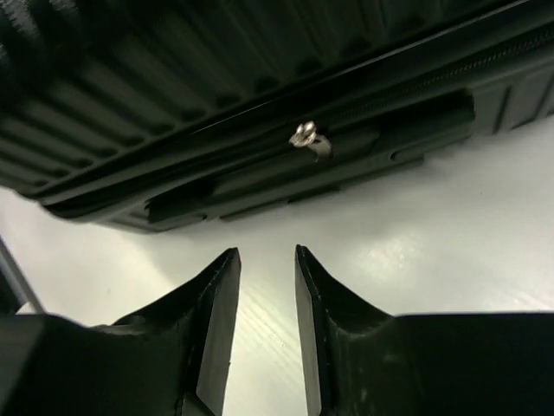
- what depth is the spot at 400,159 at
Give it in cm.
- I'd estimate 20.7 cm.
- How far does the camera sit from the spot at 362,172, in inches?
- The spot at 362,172 sits about 9.0 in away.
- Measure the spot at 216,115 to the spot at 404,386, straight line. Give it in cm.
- About 16.0 cm, straight-line.
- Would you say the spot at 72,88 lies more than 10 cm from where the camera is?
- yes
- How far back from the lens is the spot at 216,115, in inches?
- Somewhere near 6.8 in.
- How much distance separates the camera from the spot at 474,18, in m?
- It's roughly 0.135 m from the lens.
